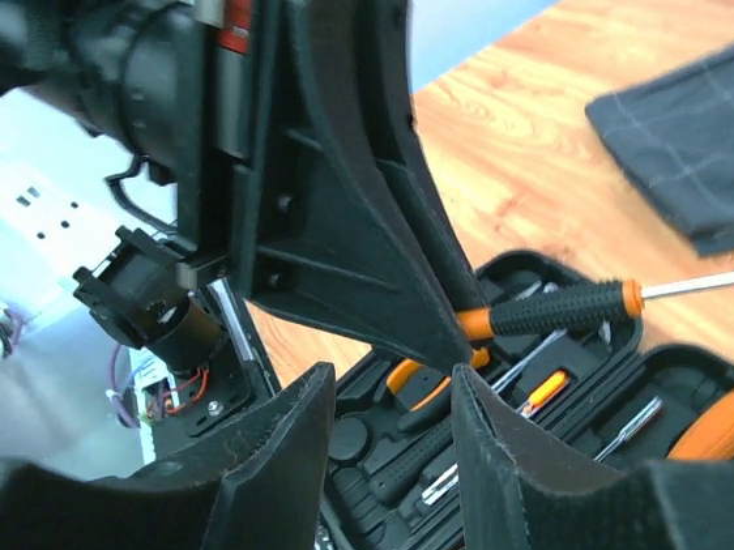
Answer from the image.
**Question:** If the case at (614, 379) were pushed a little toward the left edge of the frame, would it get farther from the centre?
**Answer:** No.

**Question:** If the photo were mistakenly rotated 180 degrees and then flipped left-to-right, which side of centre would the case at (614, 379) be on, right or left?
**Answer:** Right.

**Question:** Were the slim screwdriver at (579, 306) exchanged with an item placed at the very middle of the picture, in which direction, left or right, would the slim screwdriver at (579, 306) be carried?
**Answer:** Left.

